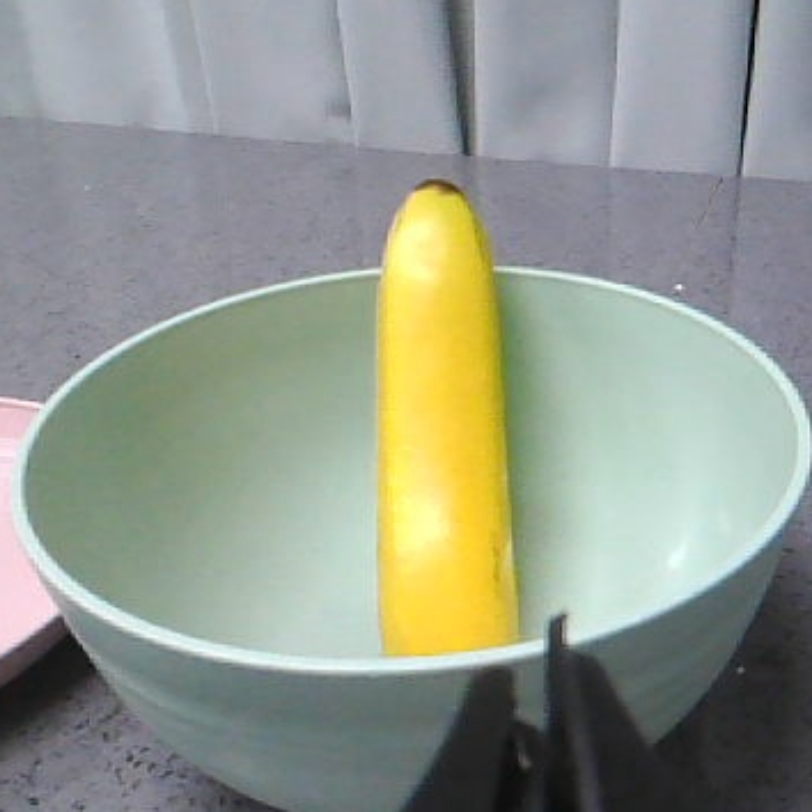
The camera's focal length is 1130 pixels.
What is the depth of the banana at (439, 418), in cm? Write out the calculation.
True size ≈ 3.8 cm
Endpoints: (379, 419), (505, 417)
Size in pixels = √((505 − 379)² + (419 − 417)²) = 126 px
Depth = focal length × true size ÷ size in pixels = 1130 × 3.8 ÷ 126 = 34.1 cm
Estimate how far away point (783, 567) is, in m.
0.395
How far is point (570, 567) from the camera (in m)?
0.363
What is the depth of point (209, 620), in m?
0.326
